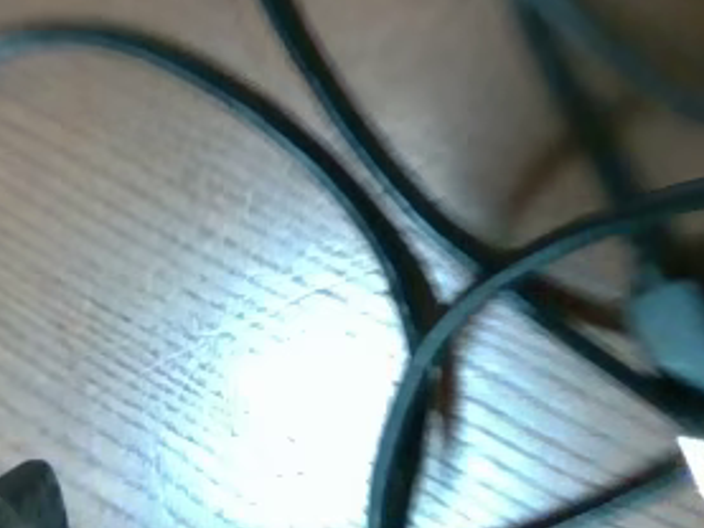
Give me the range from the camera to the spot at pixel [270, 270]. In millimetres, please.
175 millimetres
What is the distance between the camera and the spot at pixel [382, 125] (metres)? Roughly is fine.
0.16 metres
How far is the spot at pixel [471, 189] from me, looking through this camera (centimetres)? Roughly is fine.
16 centimetres
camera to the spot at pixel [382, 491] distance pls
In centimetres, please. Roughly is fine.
18 centimetres
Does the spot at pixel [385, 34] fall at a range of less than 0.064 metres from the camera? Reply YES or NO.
NO
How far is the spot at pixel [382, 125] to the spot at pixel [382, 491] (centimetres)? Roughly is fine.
8 centimetres
